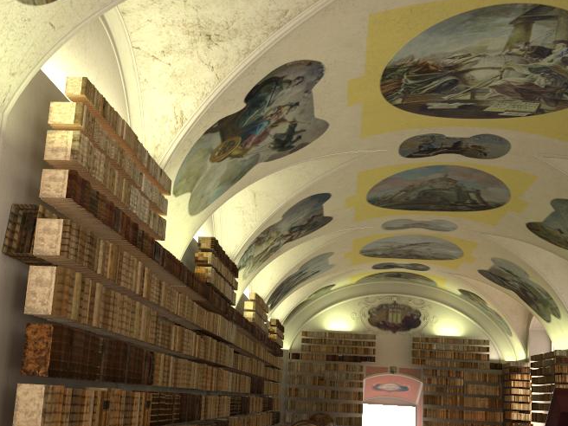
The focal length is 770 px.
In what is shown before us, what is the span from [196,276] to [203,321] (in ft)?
3.50

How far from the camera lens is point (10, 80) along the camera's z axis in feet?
22.9

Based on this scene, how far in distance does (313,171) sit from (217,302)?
157 inches

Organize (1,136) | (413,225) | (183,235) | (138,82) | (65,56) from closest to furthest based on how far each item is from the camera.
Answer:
(1,136) → (65,56) → (138,82) → (183,235) → (413,225)

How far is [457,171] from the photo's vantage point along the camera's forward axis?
1927cm

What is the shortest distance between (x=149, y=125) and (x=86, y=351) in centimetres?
464

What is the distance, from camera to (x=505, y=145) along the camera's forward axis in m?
17.0

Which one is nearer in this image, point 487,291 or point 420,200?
point 420,200

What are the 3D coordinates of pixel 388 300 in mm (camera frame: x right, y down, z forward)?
(4904, 4100, 36253)

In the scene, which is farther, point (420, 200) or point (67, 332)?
point (420, 200)

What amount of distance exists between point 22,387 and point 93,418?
4.53 ft

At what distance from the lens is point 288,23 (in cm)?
1061

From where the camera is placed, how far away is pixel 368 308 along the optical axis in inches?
1426

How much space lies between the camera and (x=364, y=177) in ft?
63.0

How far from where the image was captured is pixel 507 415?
33414 millimetres

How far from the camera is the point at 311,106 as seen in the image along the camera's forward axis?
13.7 m

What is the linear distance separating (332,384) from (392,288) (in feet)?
17.6

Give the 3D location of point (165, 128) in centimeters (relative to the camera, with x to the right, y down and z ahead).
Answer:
(-177, -127, 1149)

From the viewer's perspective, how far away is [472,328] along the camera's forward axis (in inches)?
1405

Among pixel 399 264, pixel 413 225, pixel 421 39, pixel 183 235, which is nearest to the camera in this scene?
pixel 421 39

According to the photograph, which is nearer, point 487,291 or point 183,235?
point 183,235

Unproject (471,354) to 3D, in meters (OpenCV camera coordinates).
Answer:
(8.39, 6.35, 34.59)

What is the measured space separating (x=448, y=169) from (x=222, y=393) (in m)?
8.34
